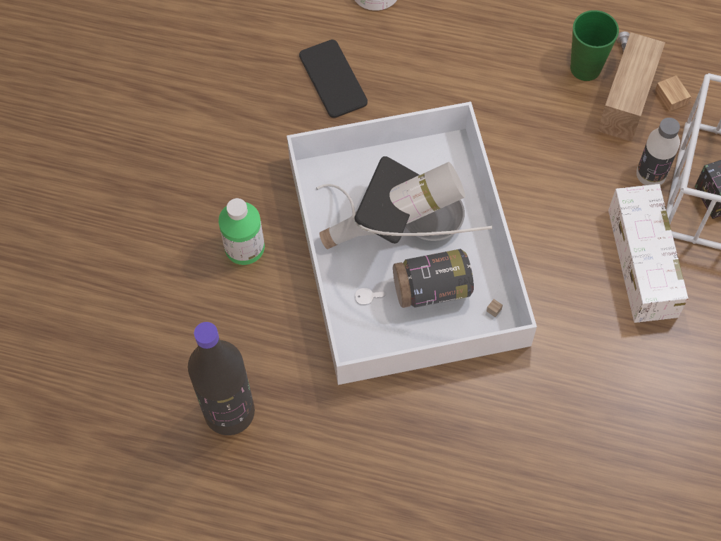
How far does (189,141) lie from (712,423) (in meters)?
0.940

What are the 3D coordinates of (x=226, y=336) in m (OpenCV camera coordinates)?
(-0.205, 0.101, 1.985)

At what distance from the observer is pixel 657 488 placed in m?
1.876

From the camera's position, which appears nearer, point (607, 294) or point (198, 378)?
point (198, 378)

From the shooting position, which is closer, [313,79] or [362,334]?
[362,334]

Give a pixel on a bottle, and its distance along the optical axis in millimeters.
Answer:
[220, 382], 1740 millimeters

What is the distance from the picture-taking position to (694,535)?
1847 mm

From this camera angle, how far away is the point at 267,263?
2.038 meters

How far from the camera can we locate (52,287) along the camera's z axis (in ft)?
6.638

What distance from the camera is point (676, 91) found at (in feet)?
7.029

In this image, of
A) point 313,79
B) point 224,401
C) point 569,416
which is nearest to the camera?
point 224,401

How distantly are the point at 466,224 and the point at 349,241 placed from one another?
18.8 cm

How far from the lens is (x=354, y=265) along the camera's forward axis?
6.665 ft

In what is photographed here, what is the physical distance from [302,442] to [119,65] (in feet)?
2.435

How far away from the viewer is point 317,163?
6.930 ft

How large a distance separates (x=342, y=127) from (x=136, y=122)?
35.7cm

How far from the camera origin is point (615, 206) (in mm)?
2021

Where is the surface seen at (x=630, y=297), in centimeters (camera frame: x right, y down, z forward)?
(41.5, 4.2, 199.3)
